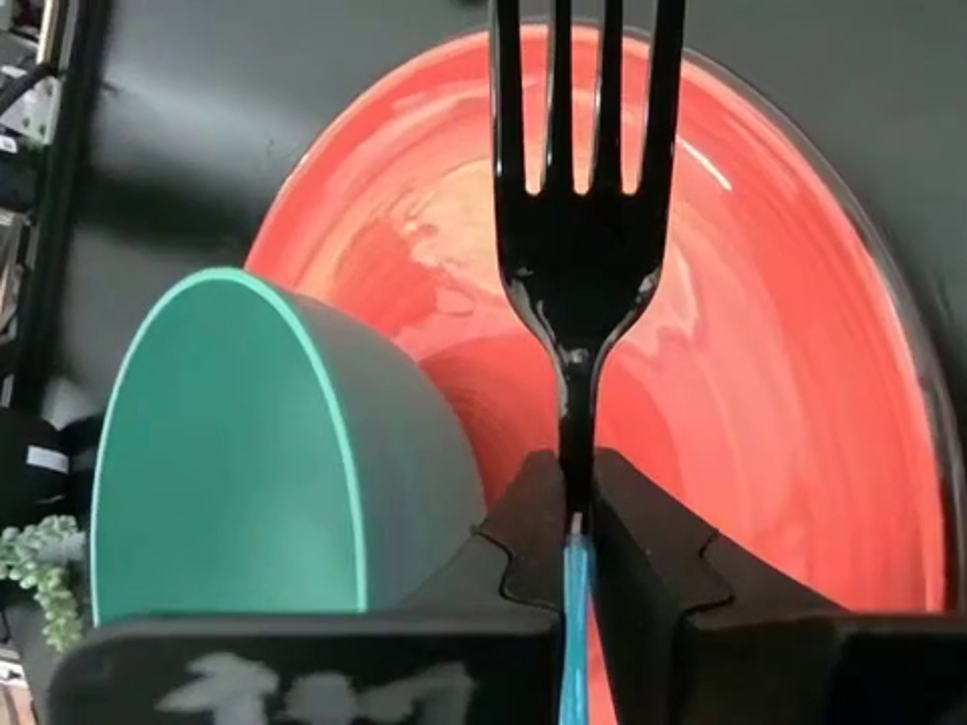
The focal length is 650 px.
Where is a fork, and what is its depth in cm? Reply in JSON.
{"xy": [579, 240], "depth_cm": 9.7}
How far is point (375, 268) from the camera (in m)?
0.24
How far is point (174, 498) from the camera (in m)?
0.22
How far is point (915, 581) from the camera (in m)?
0.12
